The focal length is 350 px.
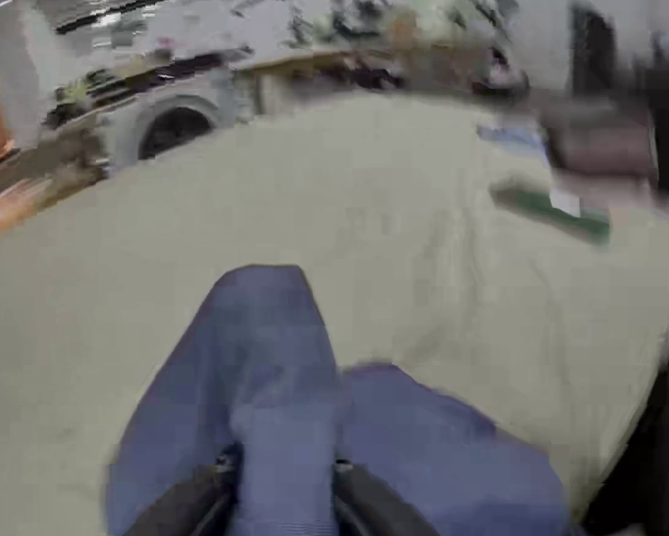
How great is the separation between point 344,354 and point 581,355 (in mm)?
190

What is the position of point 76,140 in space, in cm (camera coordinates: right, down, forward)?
(-106.2, -56.6, 115.0)

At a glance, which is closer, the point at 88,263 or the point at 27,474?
the point at 27,474

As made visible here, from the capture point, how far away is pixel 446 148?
59.7 centimetres

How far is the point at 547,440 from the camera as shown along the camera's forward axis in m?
0.182

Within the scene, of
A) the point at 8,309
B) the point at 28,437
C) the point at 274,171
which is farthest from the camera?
the point at 274,171

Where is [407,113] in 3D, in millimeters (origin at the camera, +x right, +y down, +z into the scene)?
(193, -386, 830)

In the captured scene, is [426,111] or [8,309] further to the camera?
[426,111]

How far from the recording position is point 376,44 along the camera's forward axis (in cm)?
156.9

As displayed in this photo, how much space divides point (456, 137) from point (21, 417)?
790 millimetres

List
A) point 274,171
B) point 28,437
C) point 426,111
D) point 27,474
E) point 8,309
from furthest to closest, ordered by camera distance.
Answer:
point 426,111
point 274,171
point 8,309
point 28,437
point 27,474

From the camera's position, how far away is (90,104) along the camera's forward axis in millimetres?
1026

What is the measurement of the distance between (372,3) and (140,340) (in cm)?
452.1

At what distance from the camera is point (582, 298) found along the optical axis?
0.902 ft

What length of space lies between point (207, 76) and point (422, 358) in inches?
56.10

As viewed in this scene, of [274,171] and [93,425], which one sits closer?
[93,425]

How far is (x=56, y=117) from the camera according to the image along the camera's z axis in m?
1.864

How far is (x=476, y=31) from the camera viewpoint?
309.2 centimetres

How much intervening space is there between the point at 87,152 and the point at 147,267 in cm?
133.9

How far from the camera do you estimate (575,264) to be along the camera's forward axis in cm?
31.3

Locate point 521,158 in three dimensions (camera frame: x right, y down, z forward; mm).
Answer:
(332, -191, 551)

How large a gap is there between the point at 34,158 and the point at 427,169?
57.81 inches

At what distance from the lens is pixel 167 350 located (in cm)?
27.3
